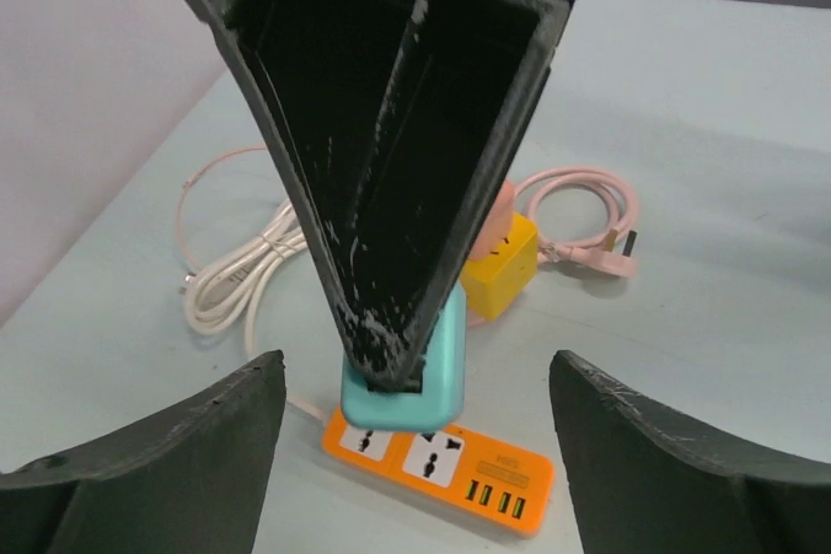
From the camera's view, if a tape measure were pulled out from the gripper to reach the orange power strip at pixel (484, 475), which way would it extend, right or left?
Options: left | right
right
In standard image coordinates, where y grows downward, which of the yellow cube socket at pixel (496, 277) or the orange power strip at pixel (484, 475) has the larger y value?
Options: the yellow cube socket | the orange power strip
the orange power strip
